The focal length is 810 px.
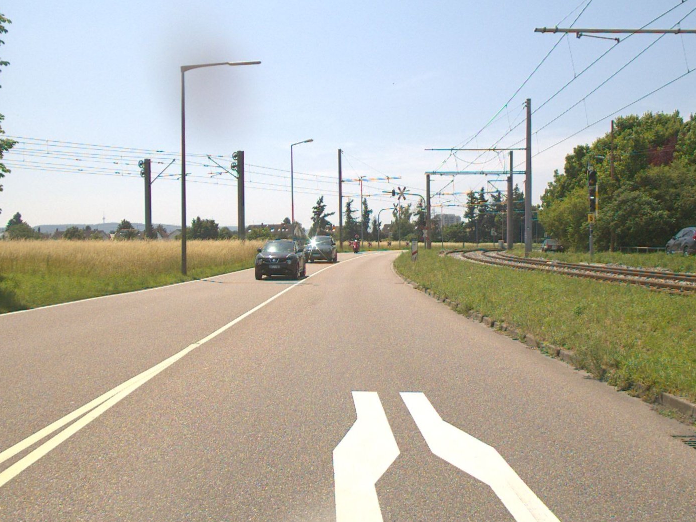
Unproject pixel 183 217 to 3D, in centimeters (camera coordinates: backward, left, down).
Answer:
(-3448, 701, -176)

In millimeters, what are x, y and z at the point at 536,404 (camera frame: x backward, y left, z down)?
(-8198, -1910, 1381)

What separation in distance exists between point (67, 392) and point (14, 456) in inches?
104

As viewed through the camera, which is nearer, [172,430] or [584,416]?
[172,430]

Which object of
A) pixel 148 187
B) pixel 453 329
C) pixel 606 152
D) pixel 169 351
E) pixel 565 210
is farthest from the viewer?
pixel 606 152

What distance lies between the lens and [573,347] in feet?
38.0

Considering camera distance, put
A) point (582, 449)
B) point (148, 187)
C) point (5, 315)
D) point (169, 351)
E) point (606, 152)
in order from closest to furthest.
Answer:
point (582, 449) < point (169, 351) < point (5, 315) < point (148, 187) < point (606, 152)

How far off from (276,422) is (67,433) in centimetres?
176

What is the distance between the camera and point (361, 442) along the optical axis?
21.4 feet

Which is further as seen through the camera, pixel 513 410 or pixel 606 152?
pixel 606 152

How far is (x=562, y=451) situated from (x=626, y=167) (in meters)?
61.9

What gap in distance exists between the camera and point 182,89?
113 ft

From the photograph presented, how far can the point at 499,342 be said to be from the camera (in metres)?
13.4

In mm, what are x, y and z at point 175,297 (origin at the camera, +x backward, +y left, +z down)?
(-23344, 4967, 1004)

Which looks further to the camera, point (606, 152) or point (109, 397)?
point (606, 152)

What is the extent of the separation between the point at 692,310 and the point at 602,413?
402cm

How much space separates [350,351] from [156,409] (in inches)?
185

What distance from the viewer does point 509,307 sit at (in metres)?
16.5

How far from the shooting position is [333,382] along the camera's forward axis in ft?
30.4

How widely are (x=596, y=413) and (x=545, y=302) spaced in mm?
7610

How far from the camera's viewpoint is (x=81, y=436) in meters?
6.64

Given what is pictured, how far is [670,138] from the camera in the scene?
69.6 meters

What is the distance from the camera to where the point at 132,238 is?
1925 inches
